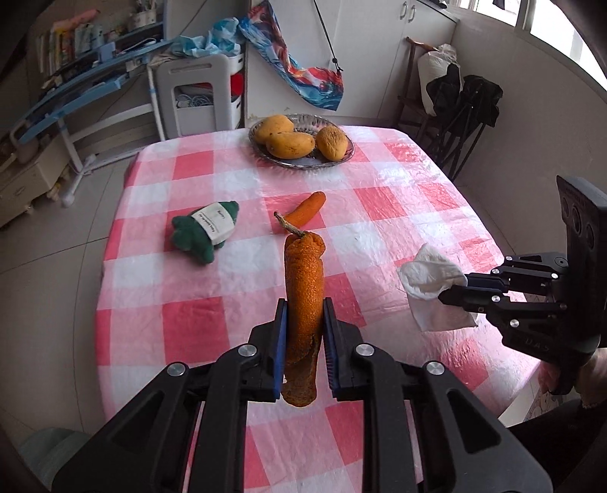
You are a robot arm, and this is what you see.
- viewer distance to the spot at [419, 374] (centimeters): 7
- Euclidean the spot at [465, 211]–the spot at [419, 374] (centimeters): 32
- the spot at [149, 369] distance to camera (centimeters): 14
